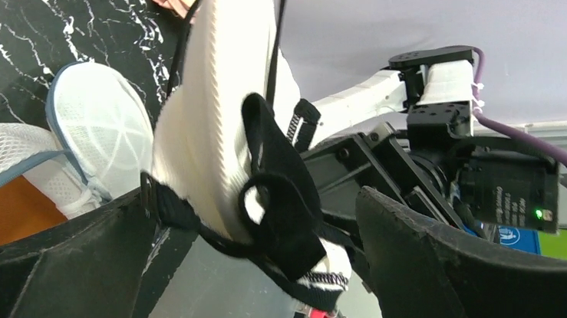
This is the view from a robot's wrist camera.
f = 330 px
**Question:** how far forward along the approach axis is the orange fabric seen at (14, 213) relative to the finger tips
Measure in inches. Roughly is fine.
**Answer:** About 2 in.

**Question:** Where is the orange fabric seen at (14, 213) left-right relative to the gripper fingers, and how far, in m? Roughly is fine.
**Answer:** Roughly 0.21 m left.

